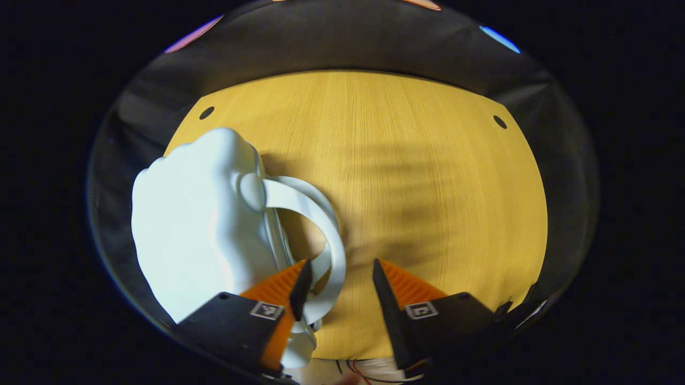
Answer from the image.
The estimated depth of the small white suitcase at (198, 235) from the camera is 0.106m.
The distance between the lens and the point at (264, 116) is 0.272m.
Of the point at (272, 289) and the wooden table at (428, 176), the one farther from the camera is the wooden table at (428, 176).
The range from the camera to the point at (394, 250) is 0.217m.
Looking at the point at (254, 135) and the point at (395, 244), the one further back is the point at (254, 135).
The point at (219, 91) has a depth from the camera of 0.307m.
